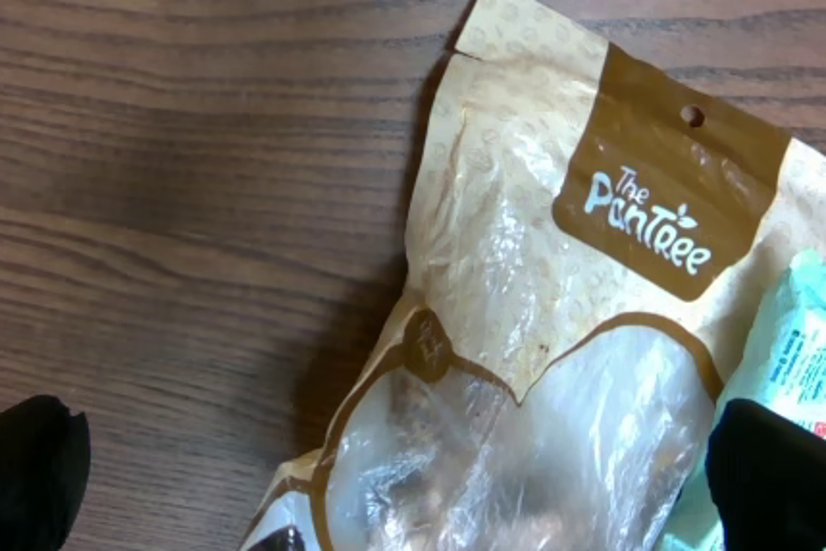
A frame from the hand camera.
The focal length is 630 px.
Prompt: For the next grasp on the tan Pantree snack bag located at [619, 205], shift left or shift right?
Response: right

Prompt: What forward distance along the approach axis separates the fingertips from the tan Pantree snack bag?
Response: 9.4cm

